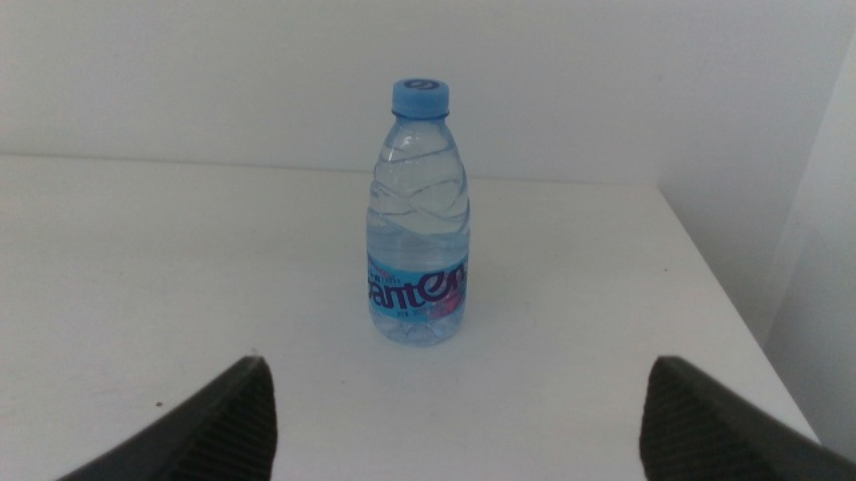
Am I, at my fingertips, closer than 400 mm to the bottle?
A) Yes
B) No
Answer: A)
